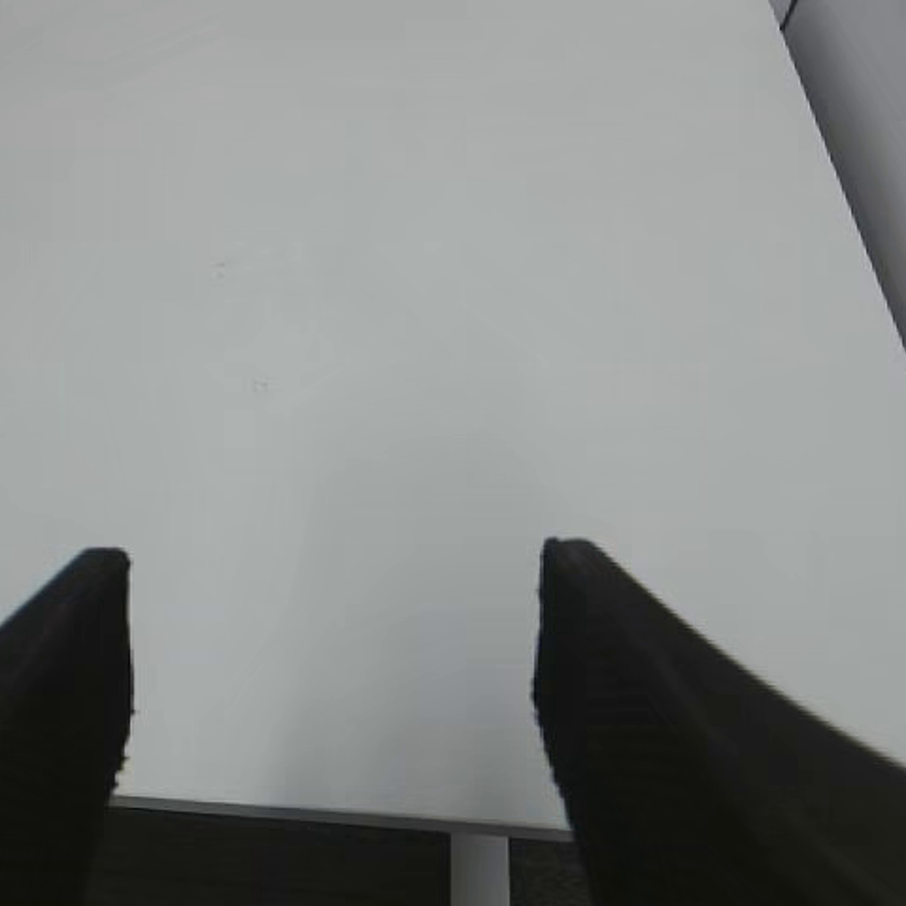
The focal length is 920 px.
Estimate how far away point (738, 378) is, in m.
0.44
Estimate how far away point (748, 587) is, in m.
0.37
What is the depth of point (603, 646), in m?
0.10
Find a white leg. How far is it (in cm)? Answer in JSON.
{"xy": [478, 857], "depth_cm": 34.0}
